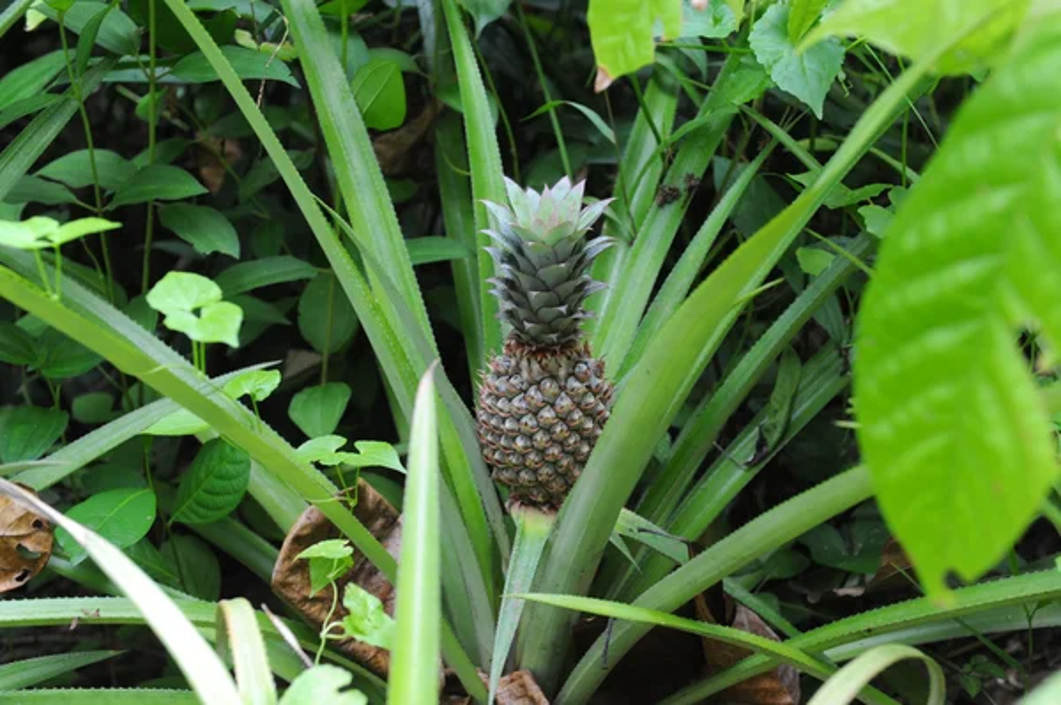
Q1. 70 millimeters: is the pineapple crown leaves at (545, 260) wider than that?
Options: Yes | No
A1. Yes

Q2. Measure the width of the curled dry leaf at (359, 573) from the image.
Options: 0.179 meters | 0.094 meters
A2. 0.094 meters

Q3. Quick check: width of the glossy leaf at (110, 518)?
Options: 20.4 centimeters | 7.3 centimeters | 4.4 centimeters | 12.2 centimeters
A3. 4.4 centimeters

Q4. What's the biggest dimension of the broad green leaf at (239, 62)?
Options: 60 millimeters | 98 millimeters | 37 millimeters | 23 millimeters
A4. 98 millimeters

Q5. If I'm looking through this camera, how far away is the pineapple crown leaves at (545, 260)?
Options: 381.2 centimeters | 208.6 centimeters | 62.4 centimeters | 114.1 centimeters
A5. 114.1 centimeters

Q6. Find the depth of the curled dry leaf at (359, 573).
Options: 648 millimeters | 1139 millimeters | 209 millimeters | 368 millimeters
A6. 1139 millimeters

